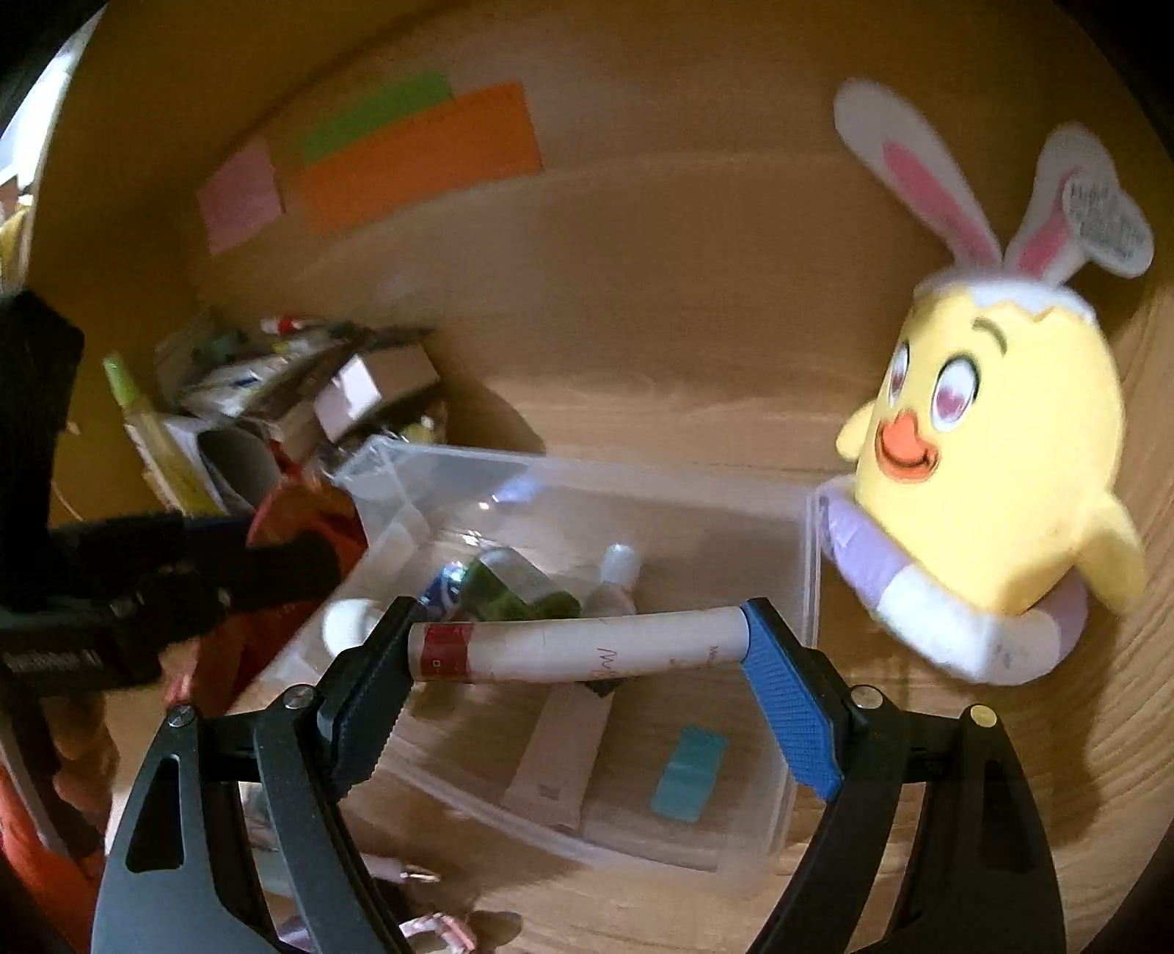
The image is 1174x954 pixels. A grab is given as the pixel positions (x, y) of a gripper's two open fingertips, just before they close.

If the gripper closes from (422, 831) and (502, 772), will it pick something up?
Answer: Yes

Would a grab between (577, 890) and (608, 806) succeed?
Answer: No

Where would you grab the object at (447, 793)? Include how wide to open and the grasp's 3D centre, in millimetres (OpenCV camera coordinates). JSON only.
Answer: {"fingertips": [[461, 839], [491, 777]], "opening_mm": 28, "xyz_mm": [-37, 115, 130]}

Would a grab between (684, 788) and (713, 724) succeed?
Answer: No

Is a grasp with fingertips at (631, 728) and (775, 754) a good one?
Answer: No

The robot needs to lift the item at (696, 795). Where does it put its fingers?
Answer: [[641, 771], [734, 797]]

